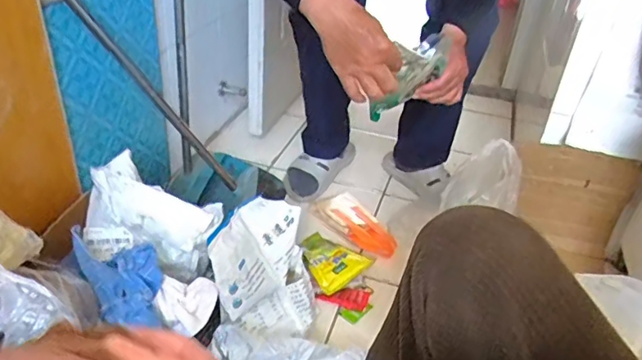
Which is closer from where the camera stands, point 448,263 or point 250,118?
point 448,263

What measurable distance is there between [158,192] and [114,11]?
36.5cm

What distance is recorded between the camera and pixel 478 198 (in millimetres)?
1131

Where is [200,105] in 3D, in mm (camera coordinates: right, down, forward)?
(-341, -211, 1506)

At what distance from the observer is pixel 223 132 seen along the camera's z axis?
1.546 meters

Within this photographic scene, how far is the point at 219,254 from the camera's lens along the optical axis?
30.43 inches

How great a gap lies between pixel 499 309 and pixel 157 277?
498 mm

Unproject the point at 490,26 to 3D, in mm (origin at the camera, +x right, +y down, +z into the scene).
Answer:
(353, -320, 1114)

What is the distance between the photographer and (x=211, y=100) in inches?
58.81

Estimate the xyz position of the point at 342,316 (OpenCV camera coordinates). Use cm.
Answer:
(4.1, 25.8, 101.2)

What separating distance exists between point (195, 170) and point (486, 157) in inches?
24.78

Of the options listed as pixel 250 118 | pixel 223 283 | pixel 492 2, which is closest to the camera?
pixel 223 283

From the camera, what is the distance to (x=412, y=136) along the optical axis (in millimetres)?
1277

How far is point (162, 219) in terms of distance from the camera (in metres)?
0.820

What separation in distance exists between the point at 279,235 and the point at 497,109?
112.8 centimetres

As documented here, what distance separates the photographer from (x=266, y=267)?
871 millimetres

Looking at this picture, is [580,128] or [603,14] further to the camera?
[580,128]

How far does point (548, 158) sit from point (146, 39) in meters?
0.860

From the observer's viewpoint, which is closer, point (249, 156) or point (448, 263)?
point (448, 263)

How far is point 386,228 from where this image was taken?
1.209 m

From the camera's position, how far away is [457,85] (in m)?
0.926

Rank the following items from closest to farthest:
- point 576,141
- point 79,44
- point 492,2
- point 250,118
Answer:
1. point 79,44
2. point 492,2
3. point 576,141
4. point 250,118

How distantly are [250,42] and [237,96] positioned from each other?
194 millimetres
